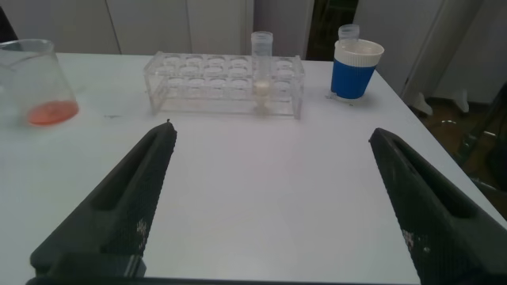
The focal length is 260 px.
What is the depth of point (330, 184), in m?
0.308
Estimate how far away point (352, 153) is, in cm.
35.1
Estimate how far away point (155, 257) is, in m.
0.236
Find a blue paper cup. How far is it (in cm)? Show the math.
Position in the image: (358, 58)
Edges: (354, 99), (360, 39)
Span in pixels = sqrt((360 - 354)^2 + (99 - 39)^2) = 60 px
Actual span: about 9.9 cm
Depth = focal length * actual span / span in pixels = 260 * 9.9 / 60 = 42.9 cm
